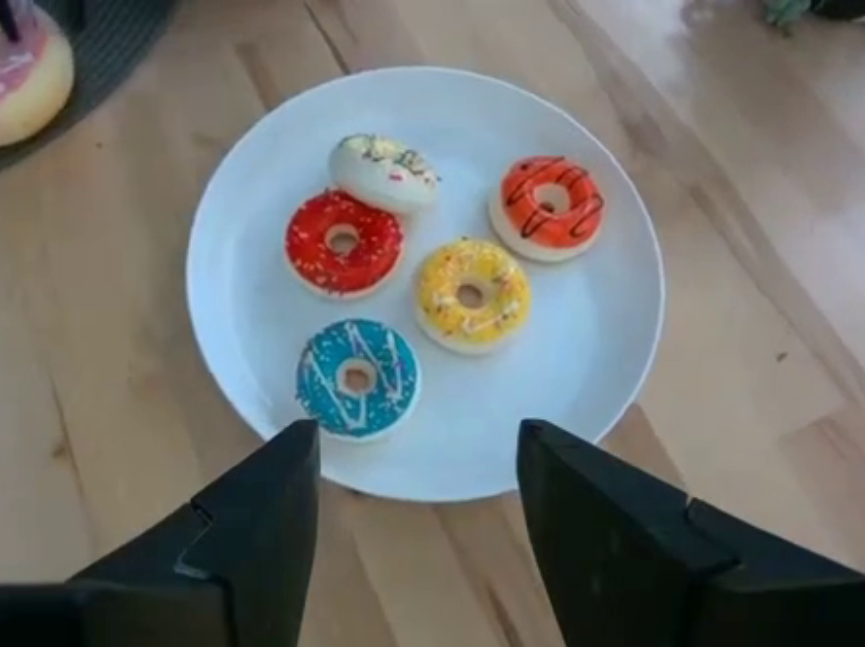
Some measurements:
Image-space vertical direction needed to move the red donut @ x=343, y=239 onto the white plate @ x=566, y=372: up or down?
down
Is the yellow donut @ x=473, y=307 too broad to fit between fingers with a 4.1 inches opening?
nope
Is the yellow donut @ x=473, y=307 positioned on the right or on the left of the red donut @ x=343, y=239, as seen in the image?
right
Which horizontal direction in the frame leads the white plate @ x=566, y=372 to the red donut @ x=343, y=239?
left
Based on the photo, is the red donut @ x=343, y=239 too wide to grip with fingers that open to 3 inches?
nope
